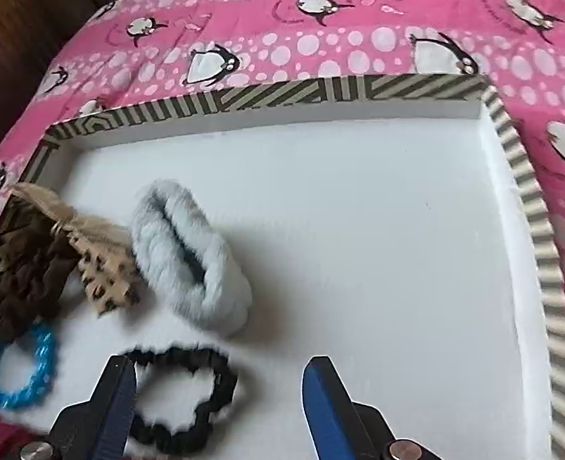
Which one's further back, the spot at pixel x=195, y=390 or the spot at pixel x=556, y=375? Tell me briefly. That would be the spot at pixel x=195, y=390.
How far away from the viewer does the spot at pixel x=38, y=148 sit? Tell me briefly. Roughly 0.29 m.
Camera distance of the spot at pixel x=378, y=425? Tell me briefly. Roughly 0.09 m.
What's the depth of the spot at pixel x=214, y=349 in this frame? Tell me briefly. Its depth is about 0.19 m.
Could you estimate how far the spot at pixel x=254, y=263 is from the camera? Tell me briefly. 0.24 m or so.
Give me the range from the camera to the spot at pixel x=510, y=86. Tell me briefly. Roughly 0.28 m from the viewpoint.
